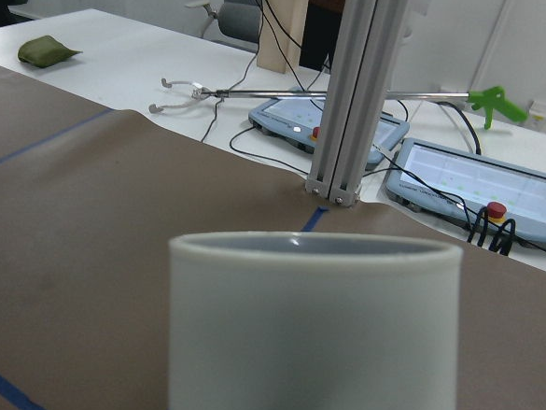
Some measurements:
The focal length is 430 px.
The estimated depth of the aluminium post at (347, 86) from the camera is 472 mm.
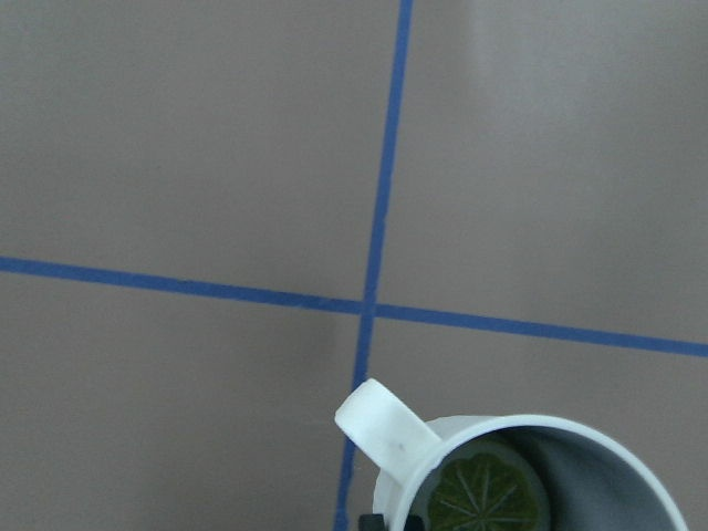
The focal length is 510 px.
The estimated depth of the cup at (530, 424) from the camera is 201 mm.
